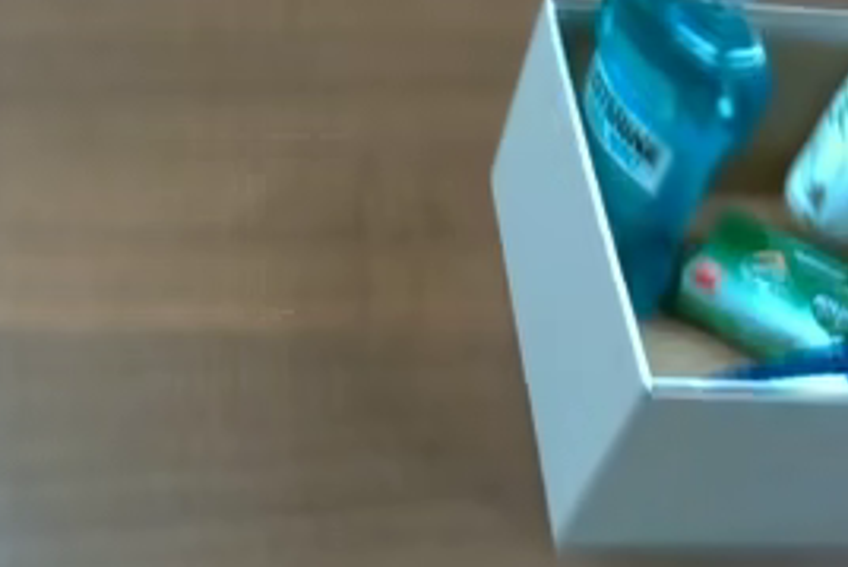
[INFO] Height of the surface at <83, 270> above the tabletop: 0 centimeters
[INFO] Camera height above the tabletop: 33 centimeters
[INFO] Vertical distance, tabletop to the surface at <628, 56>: 11 centimeters
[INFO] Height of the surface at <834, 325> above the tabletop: 3 centimeters
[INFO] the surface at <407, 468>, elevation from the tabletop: 0 centimeters
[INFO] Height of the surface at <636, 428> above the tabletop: 8 centimeters
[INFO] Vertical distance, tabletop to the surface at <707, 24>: 14 centimeters
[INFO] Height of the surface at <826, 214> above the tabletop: 4 centimeters
